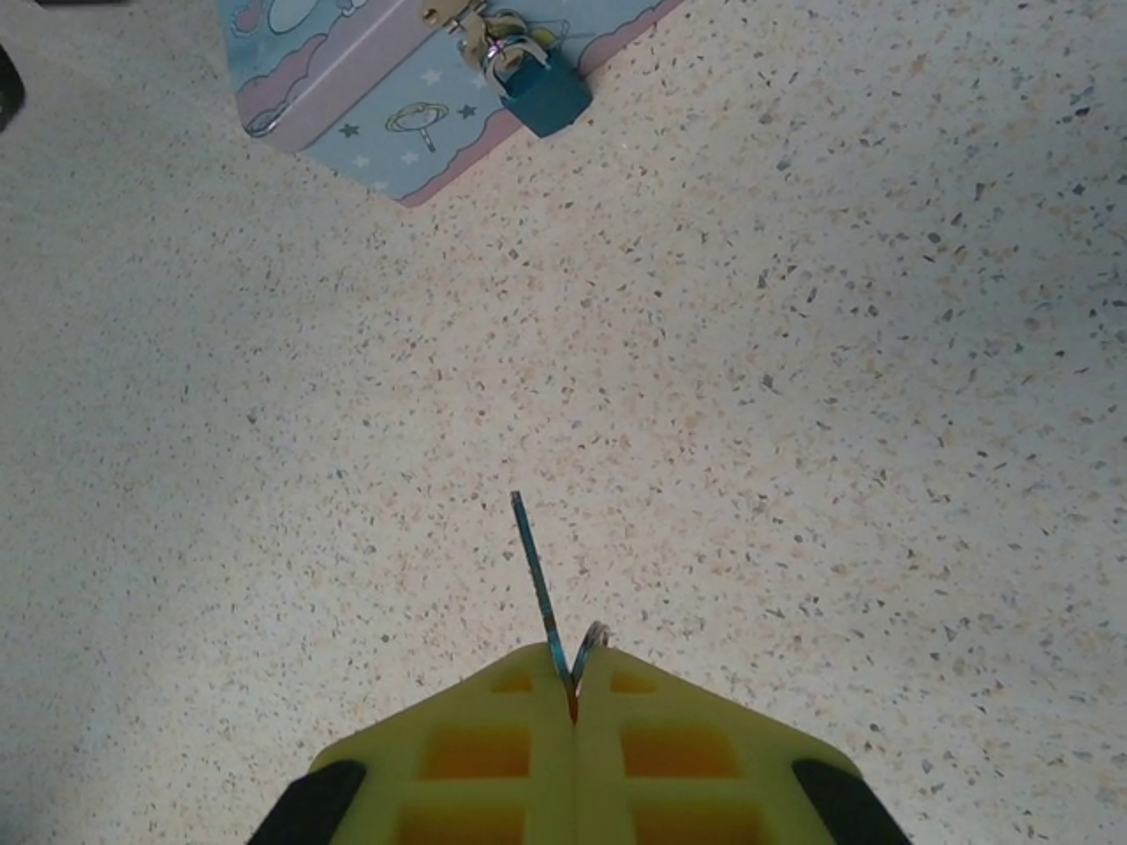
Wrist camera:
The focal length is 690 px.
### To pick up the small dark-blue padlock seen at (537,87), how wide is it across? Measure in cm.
2.5 cm.

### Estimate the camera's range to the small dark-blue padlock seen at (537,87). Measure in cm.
23.6 cm.

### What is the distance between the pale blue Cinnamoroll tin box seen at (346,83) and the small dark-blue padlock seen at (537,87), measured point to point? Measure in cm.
6.4 cm.

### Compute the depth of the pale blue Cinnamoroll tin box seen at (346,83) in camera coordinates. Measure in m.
0.223 m.

